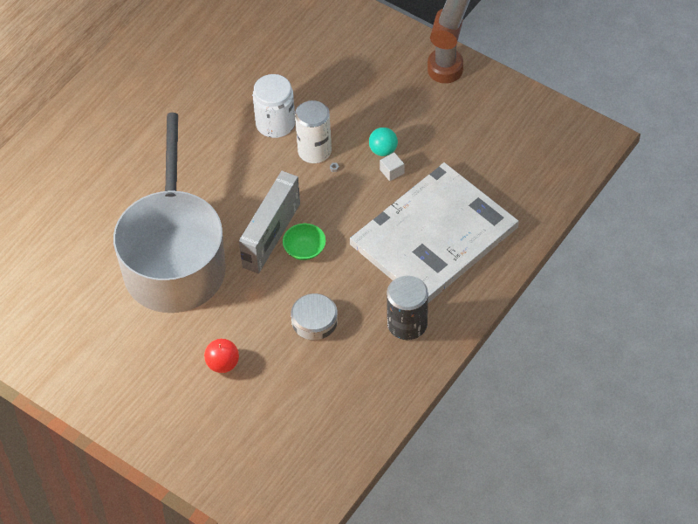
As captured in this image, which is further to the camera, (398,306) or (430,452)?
(430,452)

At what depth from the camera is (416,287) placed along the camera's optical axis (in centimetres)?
311.8

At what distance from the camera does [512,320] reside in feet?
14.051

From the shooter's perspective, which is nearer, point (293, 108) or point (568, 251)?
point (293, 108)

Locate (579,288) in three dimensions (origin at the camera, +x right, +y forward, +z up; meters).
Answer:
(0.574, 4.330, -0.066)

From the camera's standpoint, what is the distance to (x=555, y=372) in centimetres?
419.6

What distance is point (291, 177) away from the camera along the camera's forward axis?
10.791 ft

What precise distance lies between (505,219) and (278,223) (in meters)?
0.431

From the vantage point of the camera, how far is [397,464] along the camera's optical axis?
4067 mm

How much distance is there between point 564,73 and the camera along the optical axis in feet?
15.492

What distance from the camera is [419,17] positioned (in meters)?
4.848

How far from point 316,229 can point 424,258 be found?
0.215m

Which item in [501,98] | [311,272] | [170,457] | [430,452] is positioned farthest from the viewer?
[430,452]

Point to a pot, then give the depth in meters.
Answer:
(170, 244), 3.314 meters

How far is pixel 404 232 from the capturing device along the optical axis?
329.3 centimetres

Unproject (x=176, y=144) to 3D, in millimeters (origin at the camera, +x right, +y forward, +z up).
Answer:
(-326, 3292, 222)

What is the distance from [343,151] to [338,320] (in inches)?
15.47

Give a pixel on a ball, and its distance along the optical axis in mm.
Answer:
(383, 141), 3381 mm

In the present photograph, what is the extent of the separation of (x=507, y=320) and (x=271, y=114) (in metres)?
1.127
